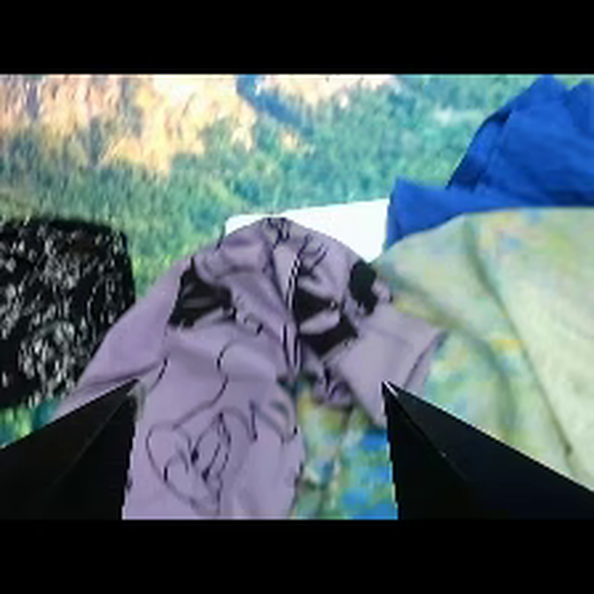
Q: Distance from camera to point [372, 383]: does it exceed 68 centimetres?
A: No.
Q: the depth at point [327, 178]? Write numbers in words.
A: Fifty centimetres.
Q: From the camera's point of view, which is nearer: point [91, 208] or point [205, 444]?
A: Point [205, 444].
Q: depth from camera for point [277, 483]
Write numbers in words.
A: Forty centimetres.
Q: Work out how far point [407, 120] is from the camera's viewpoint. Write numbers in words.
A: Fifty-one centimetres.
Q: Need depth of point [30, 239] from the camera. Write numbers in words.
A: Fifty centimetres.
